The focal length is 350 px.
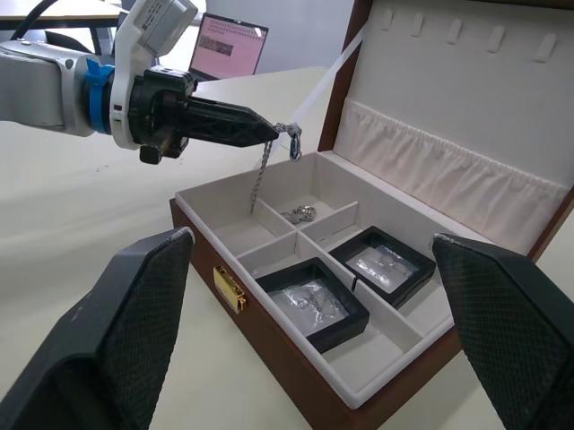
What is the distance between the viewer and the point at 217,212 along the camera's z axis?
0.330 metres

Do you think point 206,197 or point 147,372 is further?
point 206,197

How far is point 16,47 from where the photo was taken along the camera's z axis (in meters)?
0.243

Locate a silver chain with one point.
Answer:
[262, 171]

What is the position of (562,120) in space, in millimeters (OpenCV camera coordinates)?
(185, -62, 230)

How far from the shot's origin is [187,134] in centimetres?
27.2

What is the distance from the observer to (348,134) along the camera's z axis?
1.208 ft

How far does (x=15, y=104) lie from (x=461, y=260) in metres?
0.297

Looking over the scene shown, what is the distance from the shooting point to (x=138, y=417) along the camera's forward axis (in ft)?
0.219

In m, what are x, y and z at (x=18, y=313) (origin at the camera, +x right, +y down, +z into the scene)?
(-0.204, 0.076, 0.265)

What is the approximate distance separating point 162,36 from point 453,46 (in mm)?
223

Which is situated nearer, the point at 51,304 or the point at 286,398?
the point at 286,398

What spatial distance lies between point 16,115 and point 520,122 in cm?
36.3

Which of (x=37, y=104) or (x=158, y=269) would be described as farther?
(x=37, y=104)

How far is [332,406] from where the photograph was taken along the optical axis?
0.181m

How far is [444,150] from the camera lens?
29.4cm

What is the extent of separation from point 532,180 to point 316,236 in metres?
0.174

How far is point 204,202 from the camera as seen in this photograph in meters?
0.316
